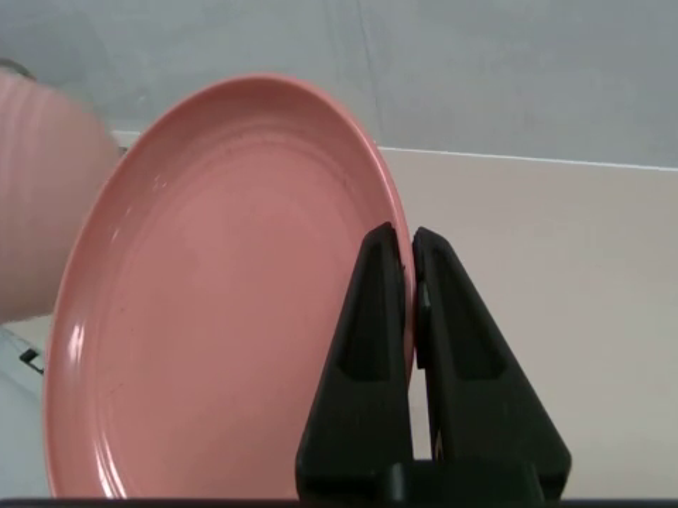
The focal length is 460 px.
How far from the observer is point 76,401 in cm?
18.4

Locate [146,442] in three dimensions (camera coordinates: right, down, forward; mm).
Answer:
(-70, 69, 172)

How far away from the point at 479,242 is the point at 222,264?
440 mm

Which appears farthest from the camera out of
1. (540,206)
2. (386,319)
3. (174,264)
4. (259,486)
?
(540,206)

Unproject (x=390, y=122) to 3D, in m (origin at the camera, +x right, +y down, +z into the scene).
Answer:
(0.091, -0.237, 0.822)

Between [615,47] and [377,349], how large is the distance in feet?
2.08

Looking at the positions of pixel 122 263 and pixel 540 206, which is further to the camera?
pixel 540 206

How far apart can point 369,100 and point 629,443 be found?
2.183ft

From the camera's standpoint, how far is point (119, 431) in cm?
17.9

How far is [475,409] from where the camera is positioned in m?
0.07

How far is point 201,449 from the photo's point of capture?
160 mm

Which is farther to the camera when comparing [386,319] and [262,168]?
[262,168]

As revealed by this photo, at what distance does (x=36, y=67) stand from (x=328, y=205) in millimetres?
1626

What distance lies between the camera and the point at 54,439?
0.18 meters

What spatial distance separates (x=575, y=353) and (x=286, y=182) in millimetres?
350

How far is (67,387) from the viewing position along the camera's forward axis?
0.18 metres

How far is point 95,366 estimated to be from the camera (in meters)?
0.19

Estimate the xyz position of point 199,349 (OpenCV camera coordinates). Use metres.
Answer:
(-0.051, 0.035, 0.171)

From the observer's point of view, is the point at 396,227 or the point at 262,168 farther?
the point at 262,168

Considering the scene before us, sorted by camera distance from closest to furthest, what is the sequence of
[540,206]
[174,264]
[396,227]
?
[396,227] → [174,264] → [540,206]

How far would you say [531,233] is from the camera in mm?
543

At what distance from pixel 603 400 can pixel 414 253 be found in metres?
0.33

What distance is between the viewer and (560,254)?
501mm
